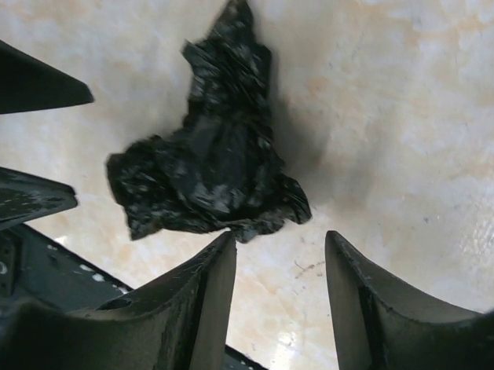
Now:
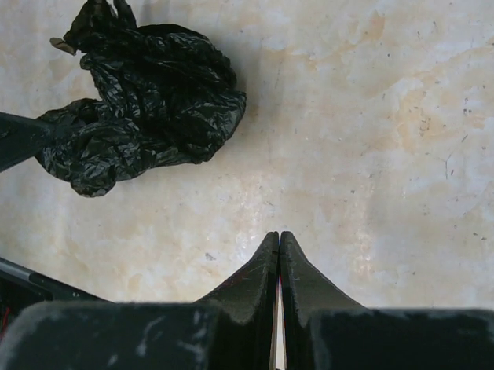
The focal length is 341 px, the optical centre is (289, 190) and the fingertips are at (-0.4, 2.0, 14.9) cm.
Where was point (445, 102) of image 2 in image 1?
out of view
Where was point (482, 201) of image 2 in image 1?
out of view
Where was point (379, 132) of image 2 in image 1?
[483, 155]
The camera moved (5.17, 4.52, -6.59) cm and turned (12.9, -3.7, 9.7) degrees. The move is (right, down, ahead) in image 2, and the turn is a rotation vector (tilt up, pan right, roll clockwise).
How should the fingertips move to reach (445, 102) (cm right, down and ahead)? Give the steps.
Match in image 1: out of view, so can't triangulate
Depth ≈ 22.8 cm
Right of the camera ≈ 10.6 cm
Down from the camera ≈ -6.0 cm
From the fingertips = (right, down, depth) − fingertips = (10.6, -6.0, 22.8) − (-0.4, 2.0, 14.9) = (11.0, -8.0, 7.9) cm
Is that point where the fingertips would close? no
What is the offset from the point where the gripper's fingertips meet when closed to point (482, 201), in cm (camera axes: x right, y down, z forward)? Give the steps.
Match in image 1: out of view, so can't triangulate
Depth ≈ 22.1 cm
Right of the camera ≈ 12.7 cm
Down from the camera ≈ 0.7 cm
From the fingertips = (right, down, depth) − fingertips = (12.7, 0.7, 22.1) − (-0.4, 2.0, 14.9) = (13.1, -1.3, 7.2) cm
Is that point where the fingertips would close? no
